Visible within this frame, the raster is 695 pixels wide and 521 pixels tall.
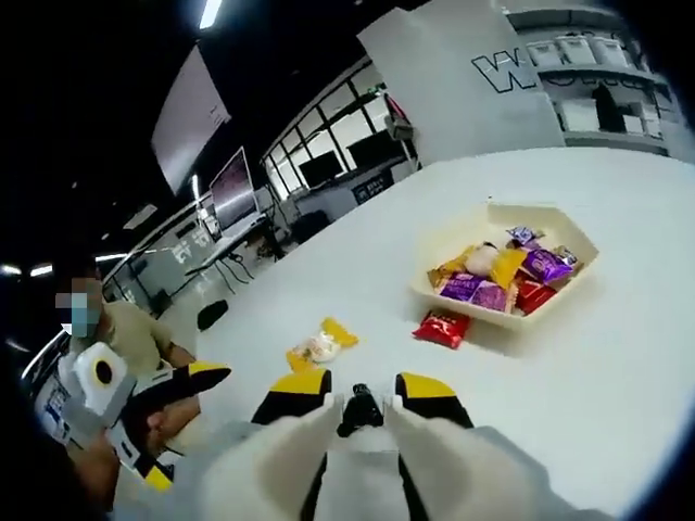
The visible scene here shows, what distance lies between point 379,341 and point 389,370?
0.039 metres

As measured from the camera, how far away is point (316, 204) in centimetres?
256.9

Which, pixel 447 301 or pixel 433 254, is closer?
pixel 447 301

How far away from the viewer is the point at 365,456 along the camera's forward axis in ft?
0.398

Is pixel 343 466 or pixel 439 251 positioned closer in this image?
pixel 343 466

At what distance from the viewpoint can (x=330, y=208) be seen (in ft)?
8.054

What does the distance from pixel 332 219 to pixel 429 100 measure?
69.98 inches

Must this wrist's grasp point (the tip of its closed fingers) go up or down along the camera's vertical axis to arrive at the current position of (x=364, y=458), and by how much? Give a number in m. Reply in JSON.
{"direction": "down", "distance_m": 0.074}

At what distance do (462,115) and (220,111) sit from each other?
2364mm

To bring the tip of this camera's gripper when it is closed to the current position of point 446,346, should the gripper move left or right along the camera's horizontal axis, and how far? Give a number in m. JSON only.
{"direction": "right", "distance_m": 0.061}

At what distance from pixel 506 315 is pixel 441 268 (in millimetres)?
108

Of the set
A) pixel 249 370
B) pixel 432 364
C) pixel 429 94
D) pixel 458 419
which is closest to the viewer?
pixel 458 419

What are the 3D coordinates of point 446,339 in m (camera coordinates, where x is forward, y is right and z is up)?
(0.177, 0.072, -0.057)

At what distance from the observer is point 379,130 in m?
3.201

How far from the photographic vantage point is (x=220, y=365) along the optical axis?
0.194m

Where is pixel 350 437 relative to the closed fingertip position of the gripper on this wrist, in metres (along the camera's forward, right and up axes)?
(0.011, -0.019, -0.069)

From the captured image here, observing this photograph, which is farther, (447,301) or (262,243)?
(262,243)

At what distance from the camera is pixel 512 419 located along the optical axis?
3.91 inches

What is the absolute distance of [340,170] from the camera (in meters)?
2.840

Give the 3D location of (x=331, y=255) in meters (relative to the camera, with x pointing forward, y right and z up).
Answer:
(0.478, -0.061, 0.033)

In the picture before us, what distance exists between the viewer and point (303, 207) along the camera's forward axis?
2.765 m

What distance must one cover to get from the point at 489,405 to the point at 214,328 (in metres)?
0.511

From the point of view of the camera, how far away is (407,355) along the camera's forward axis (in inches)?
7.42

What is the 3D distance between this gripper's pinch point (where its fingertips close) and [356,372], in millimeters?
78

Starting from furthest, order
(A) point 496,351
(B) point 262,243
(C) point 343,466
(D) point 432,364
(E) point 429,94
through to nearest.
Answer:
(B) point 262,243 → (E) point 429,94 → (D) point 432,364 → (A) point 496,351 → (C) point 343,466

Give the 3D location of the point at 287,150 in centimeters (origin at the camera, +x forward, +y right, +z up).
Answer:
(468.8, -174.4, 287.1)

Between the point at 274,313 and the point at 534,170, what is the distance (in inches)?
27.35
